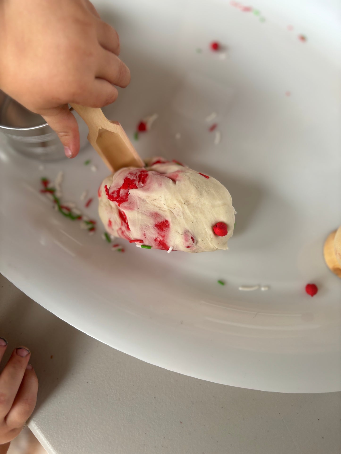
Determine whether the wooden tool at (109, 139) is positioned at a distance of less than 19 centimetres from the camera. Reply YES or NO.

NO

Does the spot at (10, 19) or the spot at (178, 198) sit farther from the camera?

The spot at (178, 198)

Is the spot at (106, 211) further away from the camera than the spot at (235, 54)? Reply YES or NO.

NO

